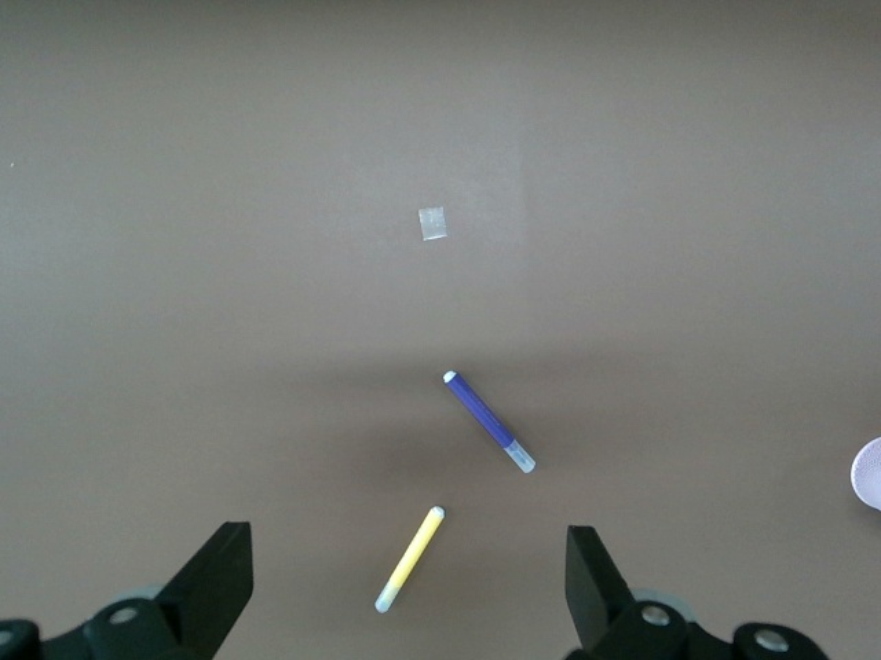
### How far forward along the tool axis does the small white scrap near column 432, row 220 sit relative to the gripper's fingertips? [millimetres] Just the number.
374

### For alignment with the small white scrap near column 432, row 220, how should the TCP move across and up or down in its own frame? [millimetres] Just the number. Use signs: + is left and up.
2, 143

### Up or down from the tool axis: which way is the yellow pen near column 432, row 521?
down

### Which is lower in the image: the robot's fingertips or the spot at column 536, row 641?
the spot at column 536, row 641

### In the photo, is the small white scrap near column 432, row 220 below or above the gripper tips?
above

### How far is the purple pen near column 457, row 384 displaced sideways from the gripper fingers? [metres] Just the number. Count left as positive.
-0.023

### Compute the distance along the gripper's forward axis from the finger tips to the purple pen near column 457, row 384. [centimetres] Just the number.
37.5

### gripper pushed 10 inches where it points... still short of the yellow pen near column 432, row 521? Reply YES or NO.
YES

